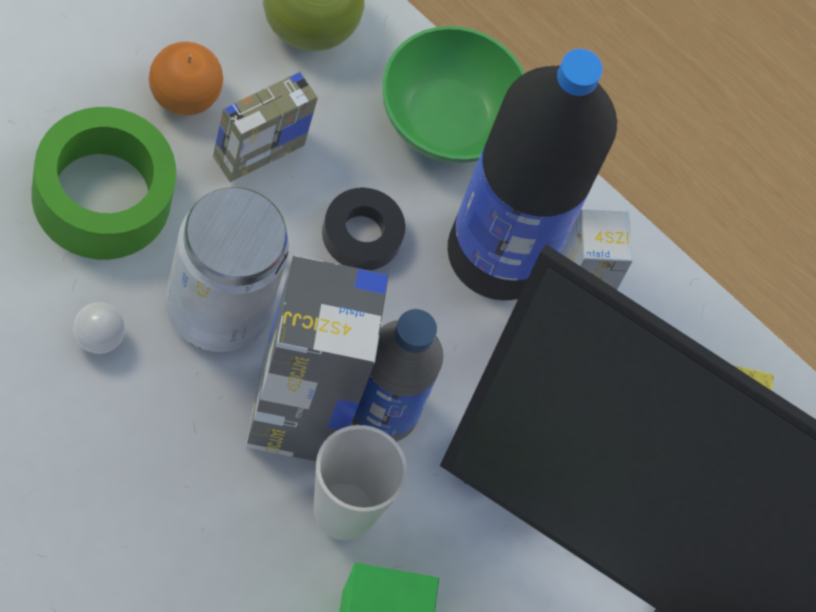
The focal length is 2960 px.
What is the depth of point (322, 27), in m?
2.40
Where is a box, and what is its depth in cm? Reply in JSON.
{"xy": [316, 356], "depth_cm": 212.7}
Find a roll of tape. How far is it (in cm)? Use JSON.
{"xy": [372, 209], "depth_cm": 238.5}
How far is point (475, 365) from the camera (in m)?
2.36
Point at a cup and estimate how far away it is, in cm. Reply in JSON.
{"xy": [356, 480], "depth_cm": 228.9}
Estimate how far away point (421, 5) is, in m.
3.47
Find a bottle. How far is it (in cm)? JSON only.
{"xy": [401, 374], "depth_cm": 221.1}
